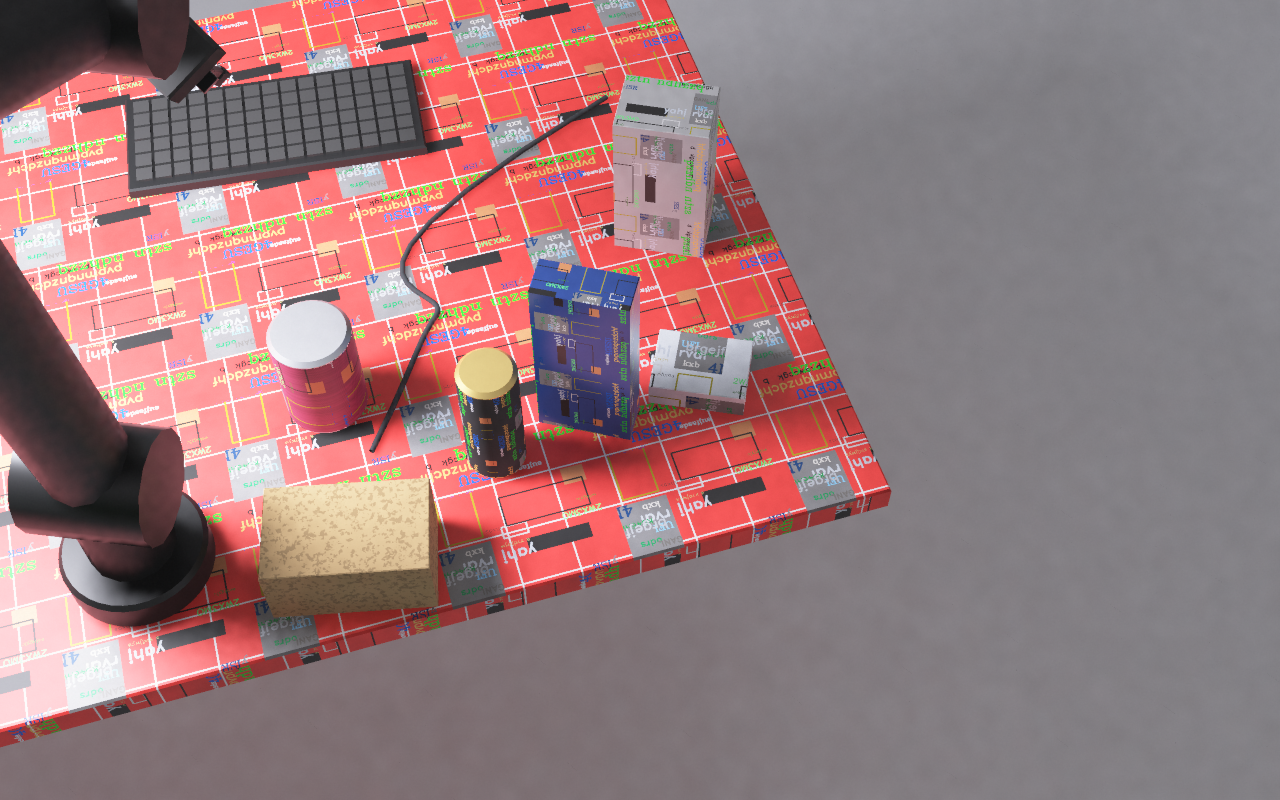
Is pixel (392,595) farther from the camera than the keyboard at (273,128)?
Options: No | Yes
No

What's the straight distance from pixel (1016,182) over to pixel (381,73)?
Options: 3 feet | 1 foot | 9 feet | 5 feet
5 feet

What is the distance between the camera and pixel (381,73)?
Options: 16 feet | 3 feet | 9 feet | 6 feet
6 feet

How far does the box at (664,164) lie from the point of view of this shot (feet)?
5 feet

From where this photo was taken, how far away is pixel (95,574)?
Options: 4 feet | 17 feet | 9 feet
4 feet

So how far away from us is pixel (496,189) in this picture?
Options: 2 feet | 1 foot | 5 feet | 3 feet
5 feet

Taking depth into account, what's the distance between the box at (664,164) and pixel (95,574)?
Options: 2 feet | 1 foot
2 feet

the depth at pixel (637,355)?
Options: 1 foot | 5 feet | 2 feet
5 feet

